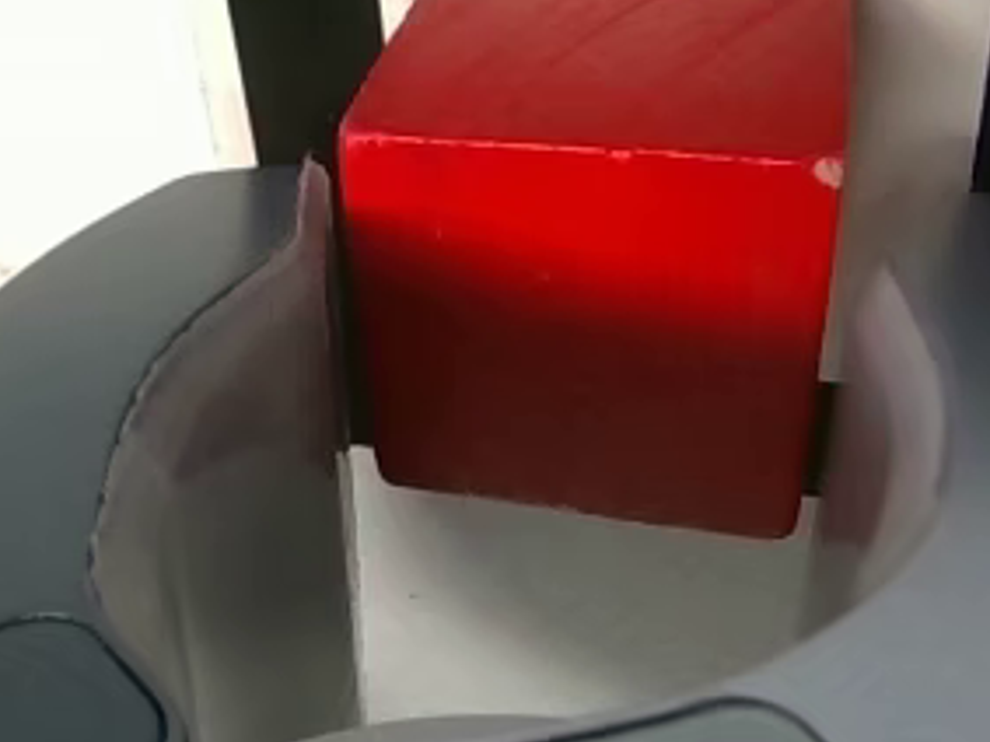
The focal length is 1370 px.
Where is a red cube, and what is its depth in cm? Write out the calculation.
Pixel: (592, 138)
Edge pixels: (348, 229), (830, 246)
Span in the image = sqrt((830 - 348)^2 + (246 - 229)^2) = 482 px
Real span ≈ 3.9 cm
Distance = focal length * real span / span in the image = 1370 * 3.9 / 482 = 11.1 cm
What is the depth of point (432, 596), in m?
0.20
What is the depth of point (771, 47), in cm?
11.6
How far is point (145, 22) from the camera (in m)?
0.16
